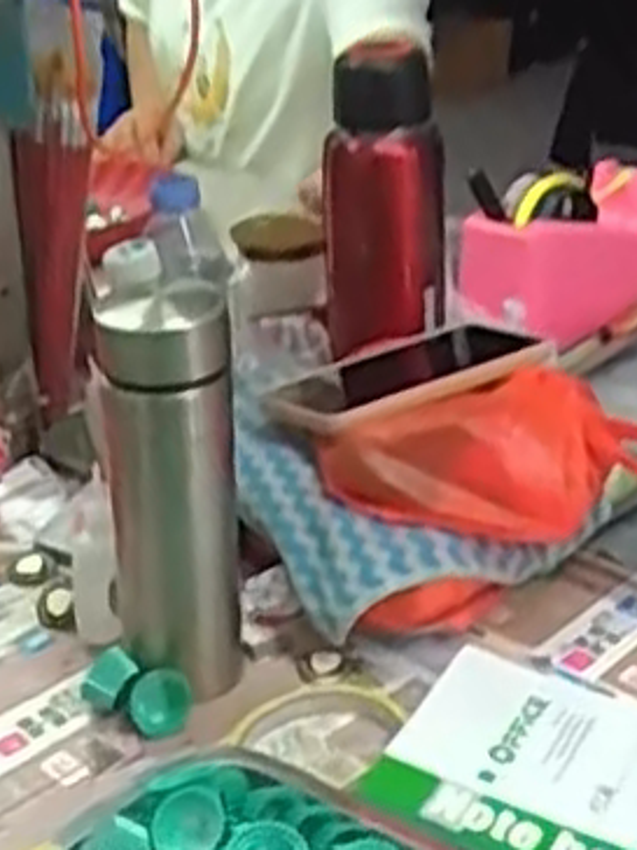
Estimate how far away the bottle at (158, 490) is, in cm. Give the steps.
Opposite edges: (182, 279), (200, 701)
Real size: about 21.4 cm
Size in pixels = sqrt((200 - 182)^2 + (701 - 279)^2) = 422 px
Focal length: about 1400 px
Distance from the camera = focal length * real size / size in pixels = 1400 * 21.4 / 422 = 71.0 cm
